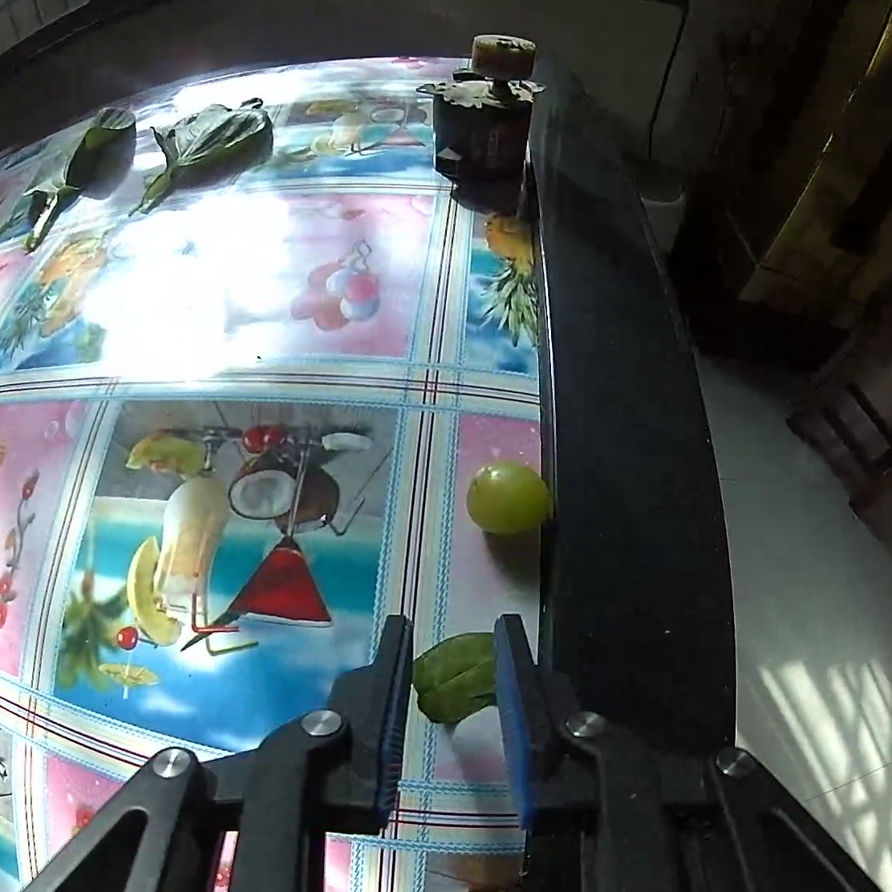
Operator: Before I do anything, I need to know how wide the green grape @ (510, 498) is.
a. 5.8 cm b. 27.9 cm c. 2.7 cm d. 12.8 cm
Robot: c. 2.7 cm
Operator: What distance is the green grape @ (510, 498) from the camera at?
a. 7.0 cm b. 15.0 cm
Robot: b. 15.0 cm
